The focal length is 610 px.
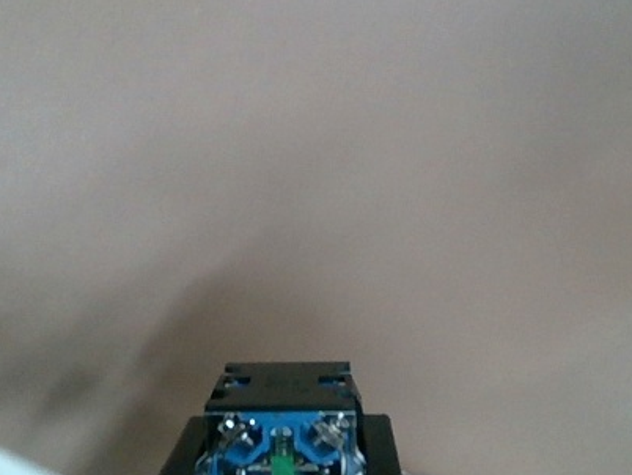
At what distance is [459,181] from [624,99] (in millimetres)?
119

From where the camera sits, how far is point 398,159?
1.308 ft

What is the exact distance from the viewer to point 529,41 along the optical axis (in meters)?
0.376

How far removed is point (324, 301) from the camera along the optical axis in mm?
431

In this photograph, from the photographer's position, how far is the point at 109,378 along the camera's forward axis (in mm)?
445

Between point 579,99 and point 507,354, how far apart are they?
190mm

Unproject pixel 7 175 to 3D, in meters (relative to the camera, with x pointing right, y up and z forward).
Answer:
(-0.199, 0.040, 0.393)

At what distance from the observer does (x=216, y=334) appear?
1.430ft

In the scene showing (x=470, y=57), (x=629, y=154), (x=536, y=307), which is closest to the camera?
(x=470, y=57)

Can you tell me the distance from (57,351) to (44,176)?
128 mm

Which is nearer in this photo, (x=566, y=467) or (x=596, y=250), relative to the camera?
(x=596, y=250)

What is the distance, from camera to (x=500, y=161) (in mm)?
402

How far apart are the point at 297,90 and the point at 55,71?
14.9cm

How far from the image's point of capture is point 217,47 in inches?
14.61

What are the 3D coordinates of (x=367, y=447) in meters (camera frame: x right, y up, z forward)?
(0.012, -0.048, 0.140)

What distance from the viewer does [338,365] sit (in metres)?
0.159

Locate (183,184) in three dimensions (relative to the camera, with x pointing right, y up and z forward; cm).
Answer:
(-8.7, 3.5, 39.9)

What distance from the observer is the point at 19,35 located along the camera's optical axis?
0.364 metres

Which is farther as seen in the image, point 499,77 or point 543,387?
point 543,387

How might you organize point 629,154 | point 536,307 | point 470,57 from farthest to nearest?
point 536,307
point 629,154
point 470,57

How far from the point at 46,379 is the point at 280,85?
270 millimetres

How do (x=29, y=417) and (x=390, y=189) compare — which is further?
(x=29, y=417)

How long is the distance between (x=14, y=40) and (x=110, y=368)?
9.04 inches
